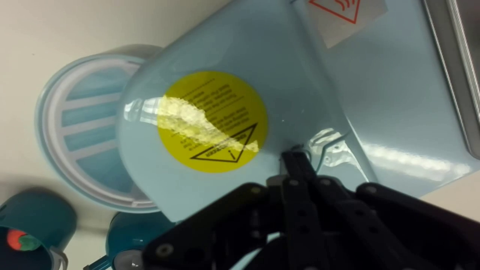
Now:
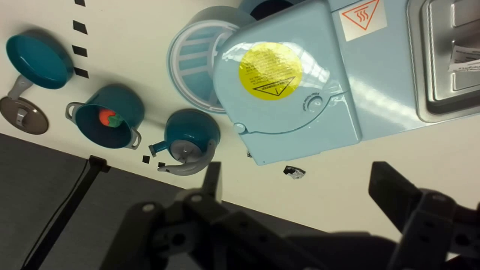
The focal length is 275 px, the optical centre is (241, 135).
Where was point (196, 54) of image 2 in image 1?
[97, 121]
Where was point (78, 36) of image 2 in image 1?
out of view
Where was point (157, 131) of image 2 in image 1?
[98, 241]
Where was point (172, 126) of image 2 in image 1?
[116, 231]
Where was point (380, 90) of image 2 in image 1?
[401, 122]
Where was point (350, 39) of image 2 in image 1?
[332, 43]
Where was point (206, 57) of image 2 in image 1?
[114, 126]
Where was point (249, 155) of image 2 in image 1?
hidden
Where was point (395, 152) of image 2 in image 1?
hidden
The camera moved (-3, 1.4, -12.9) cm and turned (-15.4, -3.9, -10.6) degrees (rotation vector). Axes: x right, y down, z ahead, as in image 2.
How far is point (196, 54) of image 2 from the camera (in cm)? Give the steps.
Match in image 1: (97, 121)
Lens distortion: small
With the camera's turn undone = (97, 121) rotated by (15.4, 3.9, 10.6) degrees = (124, 20)
Parallax in x = 124 - 196 = -72 px
Pixels from centre = 124 - 241 = -117 px
Depth = (focal length * move right - pixels from centre * move ahead) / parallax = (275 * (-3) - (-117) * (-12.9)) / (-72) = (-825 - 1509.3) / (-72) = -2334.3 / (-72) = 32.4 cm
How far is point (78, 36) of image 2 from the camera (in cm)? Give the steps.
Match in image 1: out of view, so can't triangulate
Estimated depth: about 50.9 cm
